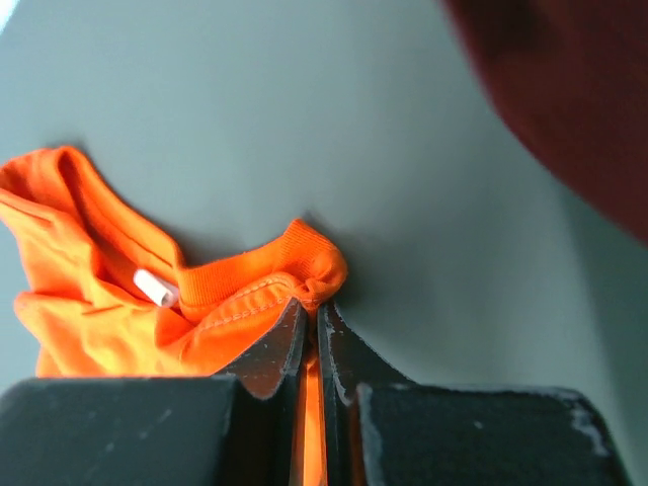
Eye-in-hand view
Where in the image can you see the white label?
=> (154,287)
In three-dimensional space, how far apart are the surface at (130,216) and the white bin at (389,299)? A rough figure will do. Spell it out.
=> no white bin in view
